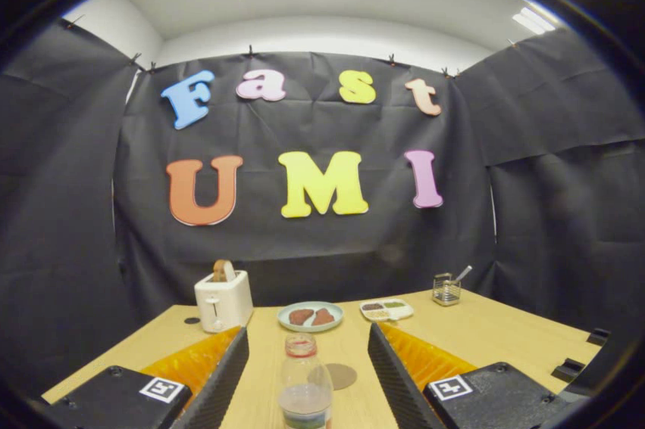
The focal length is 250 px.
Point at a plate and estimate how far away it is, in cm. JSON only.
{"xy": [314, 306], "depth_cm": 79.2}
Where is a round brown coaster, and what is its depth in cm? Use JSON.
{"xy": [341, 372], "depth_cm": 40.5}
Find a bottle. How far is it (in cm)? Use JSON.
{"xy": [304, 391], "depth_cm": 21.2}
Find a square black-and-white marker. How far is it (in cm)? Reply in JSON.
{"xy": [163, 387], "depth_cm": 6.2}
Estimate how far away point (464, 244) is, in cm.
99.9
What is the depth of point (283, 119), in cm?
93.7
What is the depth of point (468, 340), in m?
0.440
